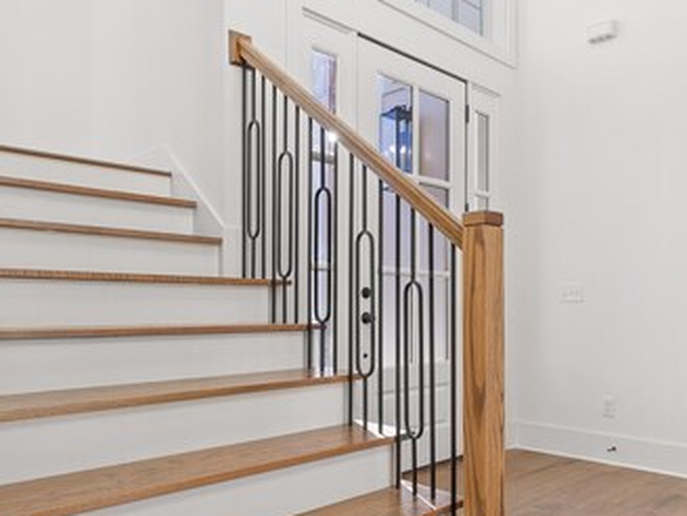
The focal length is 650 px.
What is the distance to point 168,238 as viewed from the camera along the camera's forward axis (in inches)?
104

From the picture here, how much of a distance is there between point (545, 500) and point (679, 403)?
0.96 metres

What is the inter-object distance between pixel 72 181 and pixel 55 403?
1496 mm

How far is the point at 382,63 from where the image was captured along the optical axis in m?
3.42

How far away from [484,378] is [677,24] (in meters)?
2.66

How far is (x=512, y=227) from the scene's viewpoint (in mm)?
3991

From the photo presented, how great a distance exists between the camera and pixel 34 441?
1607 mm

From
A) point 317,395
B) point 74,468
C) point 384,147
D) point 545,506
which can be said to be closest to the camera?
point 74,468

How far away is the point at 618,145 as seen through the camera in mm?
3517

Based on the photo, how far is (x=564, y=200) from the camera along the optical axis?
377 cm

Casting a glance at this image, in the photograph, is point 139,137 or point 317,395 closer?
point 317,395

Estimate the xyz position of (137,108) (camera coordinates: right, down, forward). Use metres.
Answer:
(-0.96, -0.71, 3.50)

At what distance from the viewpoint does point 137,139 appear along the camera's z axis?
3478 mm

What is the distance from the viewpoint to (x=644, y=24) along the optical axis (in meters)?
3.45

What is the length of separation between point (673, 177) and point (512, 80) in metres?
1.27

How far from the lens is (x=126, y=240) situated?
8.33ft

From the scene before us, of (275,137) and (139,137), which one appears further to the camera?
(139,137)

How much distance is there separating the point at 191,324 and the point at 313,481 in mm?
787

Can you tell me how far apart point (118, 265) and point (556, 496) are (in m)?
2.11

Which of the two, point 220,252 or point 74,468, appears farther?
point 220,252

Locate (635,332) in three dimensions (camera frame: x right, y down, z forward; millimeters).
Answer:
(1625, 408, 3363)

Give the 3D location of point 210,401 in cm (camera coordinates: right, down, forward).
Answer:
(-35, 40, 188)

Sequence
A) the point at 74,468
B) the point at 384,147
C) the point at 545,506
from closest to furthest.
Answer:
the point at 74,468 → the point at 545,506 → the point at 384,147
